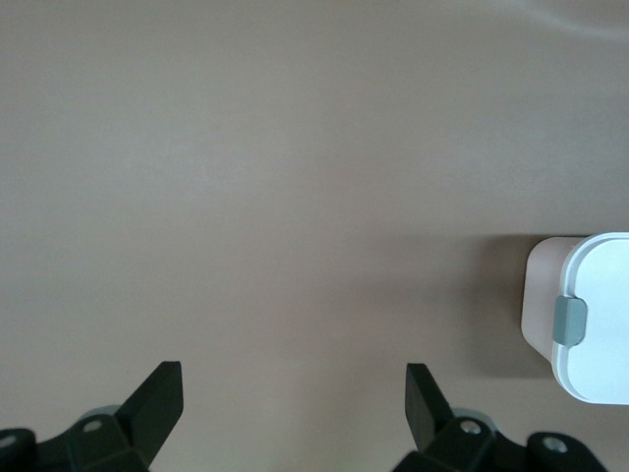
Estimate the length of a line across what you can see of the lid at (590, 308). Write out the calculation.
Real span ~ 23.2 cm
Opposite edges: (590, 237), (590, 401)
Apparent span = 401 - 237 = 164 px
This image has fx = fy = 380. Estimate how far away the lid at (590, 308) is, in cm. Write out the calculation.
Depth = focal length * real span / apparent span = 380 * 23.2 / 164 = 53.8 cm
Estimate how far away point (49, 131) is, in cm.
61.0
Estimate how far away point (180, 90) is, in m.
0.61
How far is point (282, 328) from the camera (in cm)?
65.8
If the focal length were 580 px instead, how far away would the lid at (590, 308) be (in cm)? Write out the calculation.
Depth = focal length * real span / apparent span = 580 * 23.2 / 164 = 82.0 cm
